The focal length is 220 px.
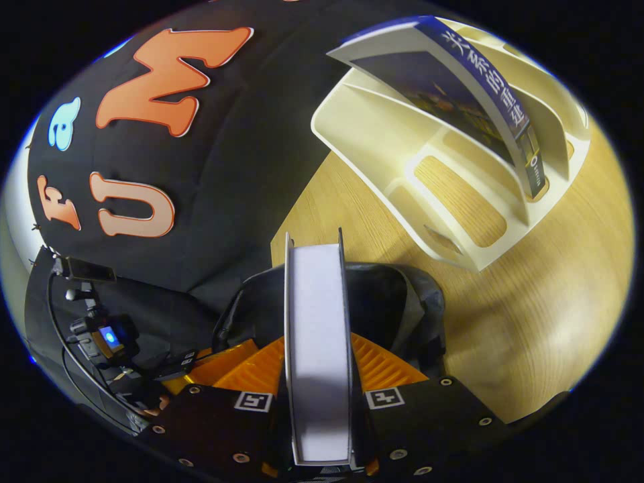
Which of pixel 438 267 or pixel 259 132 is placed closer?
pixel 438 267

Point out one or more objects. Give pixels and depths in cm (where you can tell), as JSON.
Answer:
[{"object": "blue book", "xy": [471, 87]}, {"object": "cream bookshelf", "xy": [451, 174], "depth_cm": 26.0}]

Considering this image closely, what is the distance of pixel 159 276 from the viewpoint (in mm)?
753

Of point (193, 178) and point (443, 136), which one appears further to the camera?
point (193, 178)

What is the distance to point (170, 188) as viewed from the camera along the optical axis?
48.6cm

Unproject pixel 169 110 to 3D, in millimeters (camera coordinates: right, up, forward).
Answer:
(-342, 348, 305)

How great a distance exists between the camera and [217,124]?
0.397 meters

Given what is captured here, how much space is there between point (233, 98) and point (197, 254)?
651 millimetres

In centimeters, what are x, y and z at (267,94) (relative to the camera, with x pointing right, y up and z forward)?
(-11.9, 39.0, 37.5)

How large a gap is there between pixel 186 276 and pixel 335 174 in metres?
0.801

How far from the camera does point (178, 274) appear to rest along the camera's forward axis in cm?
79.1

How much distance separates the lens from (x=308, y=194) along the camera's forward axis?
0.649 m

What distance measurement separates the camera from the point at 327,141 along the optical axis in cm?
24.1

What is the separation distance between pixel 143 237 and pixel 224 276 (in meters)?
0.446

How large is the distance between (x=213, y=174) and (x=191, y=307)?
0.725 metres

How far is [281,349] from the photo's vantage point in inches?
4.53

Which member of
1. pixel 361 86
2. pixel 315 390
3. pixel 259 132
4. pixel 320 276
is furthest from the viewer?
pixel 259 132

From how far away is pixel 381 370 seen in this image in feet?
0.287
